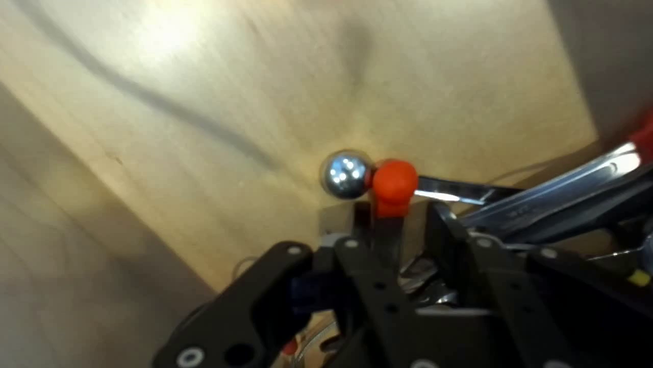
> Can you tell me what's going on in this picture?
A black gripper is seen from above a pale wooden surface, near a shiny metal ball, a red-orange rounded tip, and several metal and red utensil-like items on the right.
> Camera distance of the spot at pixel 116,242 (inches)? A rough figure will do. Leave out the unit.
7
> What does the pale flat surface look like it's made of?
Light-colored wood
> How much distance separates the camera from the red-and-metal utensil seen at 560,189 (inches)? A rough figure will do. Leave out the unit.
6
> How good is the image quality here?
The picture is somewhat soft and blurry, with a bright glare spot near the top left.
